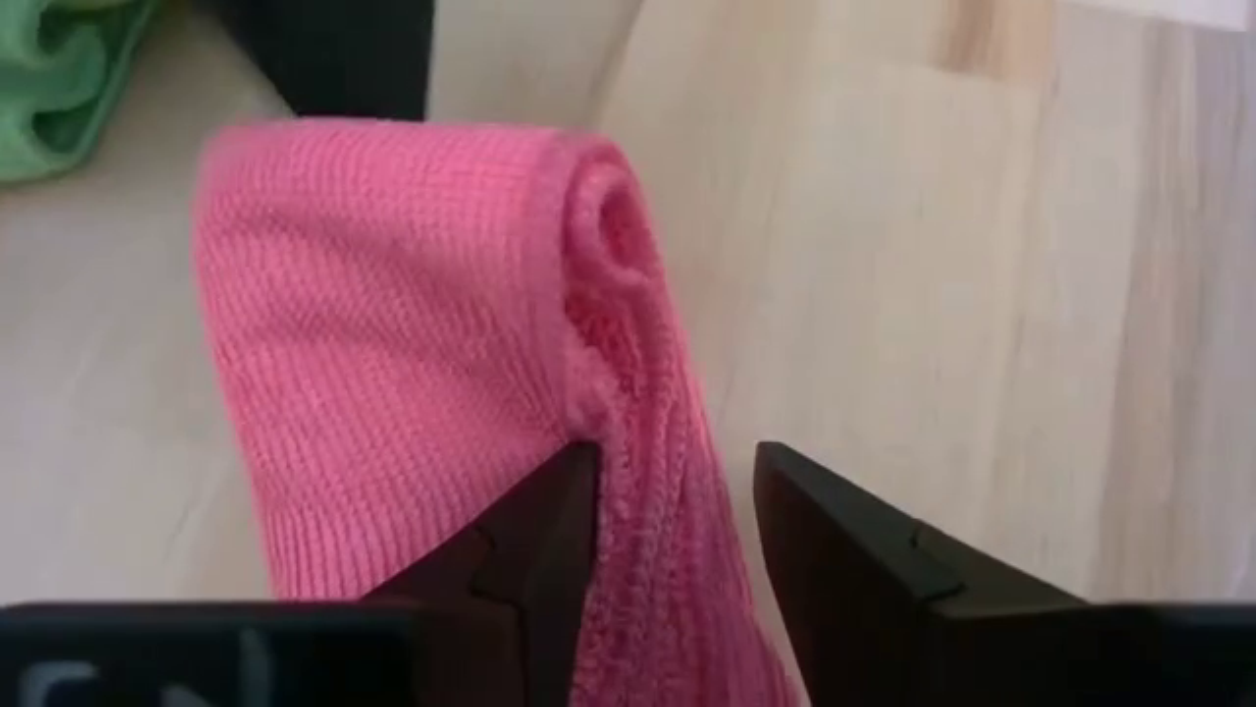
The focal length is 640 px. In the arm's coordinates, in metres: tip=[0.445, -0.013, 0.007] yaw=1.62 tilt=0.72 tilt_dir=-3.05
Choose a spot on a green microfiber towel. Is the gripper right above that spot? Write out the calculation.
Green microfiber towel: pixel (67, 38)
Where the gripper would land: (685, 468)
Gap right in the picture ≈ -0.133 m
Gap up in the picture ≈ 0.095 m
Picture right, in the arm's axes = (cos(yaw), sin(yaw)) = (cos(1.62), sin(1.62)) = (-0.049, 0.999)
Picture up, in the arm's axes = (-sin(yaw), cos(yaw)) = (-0.999, -0.049)
Move = gap right × picture right + gap up × picture up = -0.133 × (-0.049, 0.999) + 0.095 × (-0.999, -0.049) = (-0.088, -0.138) m
New position = tip + move = (0.445, -0.013) + (-0.088, -0.138) = (0.357, -0.151) m
Distance to move = √((-0.088)² + (-0.138)²) = 0.164 m
Lined up (within 0.02 m)? 0.164 ≥ 0.02, so no
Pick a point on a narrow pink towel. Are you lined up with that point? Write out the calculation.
Narrow pink towel: pixel (446, 334)
Where the gripper would land: (685, 468)
Gap right in the picture ≈ -0.038 m
Gap up in the picture ≈ 0.018 m
Picture right, in the arm's axes = (cos(yaw), sin(yaw)) = (cos(1.62), sin(1.62)) = (-0.049, 0.999)
Picture up, in the arm's axes = (-sin(yaw), cos(yaw)) = (-0.999, -0.049)
Move = gap right × picture right + gap up × picture up = -0.038 × (-0.049, 0.999) + 0.018 × (-0.999, -0.049) = (-0.016, -0.039) m
New position = tip + move = (0.445, -0.013) + (-0.016, -0.039) = (0.429, -0.052) m
Distance to move = √((-0.016)² + (-0.039)²) = 0.042 m
Lined up (within 0.02 m)? 0.042 ≥ 0.02, so no
